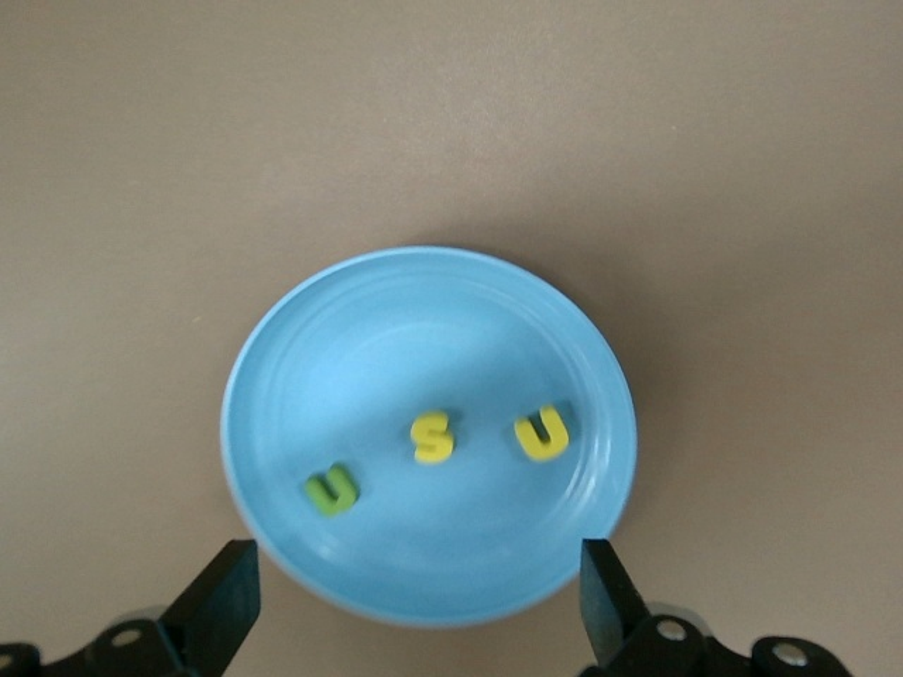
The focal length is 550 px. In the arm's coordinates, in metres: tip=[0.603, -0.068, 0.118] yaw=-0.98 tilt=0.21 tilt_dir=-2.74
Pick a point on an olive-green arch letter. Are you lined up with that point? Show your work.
Olive-green arch letter: at (332, 491)
Going straight down, the gripper lands at: (444, 401)
Offset right in the picture ≈ -0.061 m
Offset up in the picture ≈ -0.049 m
Picture right, in the arm's axes = (cos(yaw), sin(yaw)) = (cos(-0.98), sin(-0.98)) = (0.557, -0.830)
Picture up, in the arm's axes = (-sin(yaw), cos(yaw)) = (0.830, 0.557)
Move = offset right × picture right + offset up × picture up = -0.061 × (0.557, -0.830) + (-0.049) × (0.830, 0.557) = (-0.075, 0.023) m
Goal = tip + move = (0.603, -0.068) + (-0.075, 0.023) = (0.528, -0.045) m
Distance to move = √((-0.075)² + 0.023²) = 0.078 m
Lined up (within 0.02 m)? 0.078 ≥ 0.02, so no
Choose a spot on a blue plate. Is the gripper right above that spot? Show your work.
Blue plate: at (425, 354)
Going straight down, the gripper lands at: (444, 401)
Offset right in the picture ≈ -0.009 m
Offset up in the picture ≈ 0.025 m
Picture right, in the arm's axes = (cos(yaw), sin(yaw)) = (cos(-0.98), sin(-0.98)) = (0.557, -0.830)
Picture up, in the arm's axes = (-sin(yaw), cos(yaw)) = (0.830, 0.557)
Move = offset right × picture right + offset up × picture up = -0.009 × (0.557, -0.830) + 0.025 × (0.830, 0.557) = (0.016, 0.021) m
Goal = tip + move = (0.603, -0.068) + (0.016, 0.021) = (0.619, -0.047) m
Distance to move = √(0.016² + 0.021²) = 0.026 m
Lined up (within 0.02 m)? 0.026 ≥ 0.02, so no
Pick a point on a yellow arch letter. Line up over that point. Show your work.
Yellow arch letter: at (543, 433)
Going straight down, the gripper lands at: (444, 401)
Offset right in the picture ≈ 0.051 m
Offset up in the picture ≈ -0.016 m
Picture right, in the arm's axes = (cos(yaw), sin(yaw)) = (cos(-0.98), sin(-0.98)) = (0.557, -0.830)
Picture up, in the arm's axes = (-sin(yaw), cos(yaw)) = (0.830, 0.557)
Move = offset right × picture right + offset up × picture up = 0.051 × (0.557, -0.830) + (-0.016) × (0.830, 0.557) = (0.015, -0.051) m
Goal = tip + move = (0.603, -0.068) + (0.015, -0.051) = (0.618, -0.119) m
Distance to move = √(0.015² + (-0.051)²) = 0.053 m
Already lined up (within 0.02 m)? 0.053 ≥ 0.02, so no
